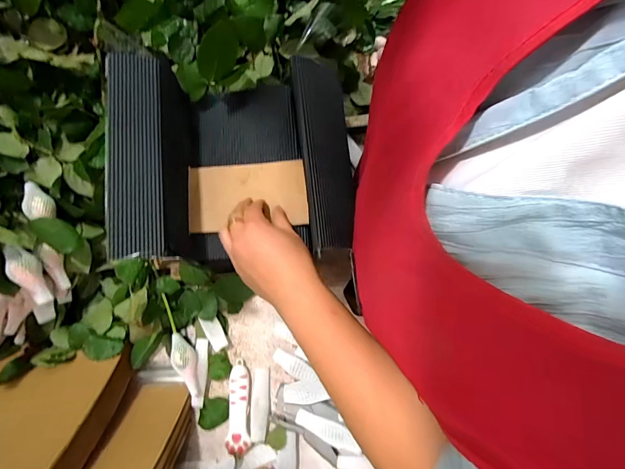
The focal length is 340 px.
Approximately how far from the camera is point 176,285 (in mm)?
470

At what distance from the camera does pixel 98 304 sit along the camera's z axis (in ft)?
1.620

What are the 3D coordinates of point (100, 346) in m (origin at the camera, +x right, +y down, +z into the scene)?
(-0.280, 0.148, 0.452)

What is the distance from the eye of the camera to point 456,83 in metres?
0.159

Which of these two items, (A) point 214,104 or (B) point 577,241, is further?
(A) point 214,104

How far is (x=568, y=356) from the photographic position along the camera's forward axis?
12.3cm

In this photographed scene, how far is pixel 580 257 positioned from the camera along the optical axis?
129 millimetres

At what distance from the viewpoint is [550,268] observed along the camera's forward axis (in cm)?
13.6

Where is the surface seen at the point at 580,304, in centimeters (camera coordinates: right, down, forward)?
(9.9, 2.6, 12.6)

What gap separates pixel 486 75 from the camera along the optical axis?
14.5 cm

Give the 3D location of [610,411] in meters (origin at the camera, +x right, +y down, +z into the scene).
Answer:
(0.102, 0.061, 0.117)

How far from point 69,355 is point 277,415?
0.284 meters

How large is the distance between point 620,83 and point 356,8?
52.4cm

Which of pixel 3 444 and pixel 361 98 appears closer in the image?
pixel 3 444

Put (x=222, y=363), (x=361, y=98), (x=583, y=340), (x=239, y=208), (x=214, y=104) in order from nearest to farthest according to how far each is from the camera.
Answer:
1. (x=583, y=340)
2. (x=239, y=208)
3. (x=214, y=104)
4. (x=222, y=363)
5. (x=361, y=98)

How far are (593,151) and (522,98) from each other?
0.035 m

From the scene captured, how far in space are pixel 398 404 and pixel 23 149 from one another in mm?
528

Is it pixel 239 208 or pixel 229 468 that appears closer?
pixel 239 208

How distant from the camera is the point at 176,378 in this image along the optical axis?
48.5 centimetres

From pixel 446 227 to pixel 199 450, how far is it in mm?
493

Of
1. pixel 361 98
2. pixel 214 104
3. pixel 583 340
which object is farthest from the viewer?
pixel 361 98

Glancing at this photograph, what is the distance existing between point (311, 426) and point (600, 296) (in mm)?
402

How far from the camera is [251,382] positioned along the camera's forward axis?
0.471 meters
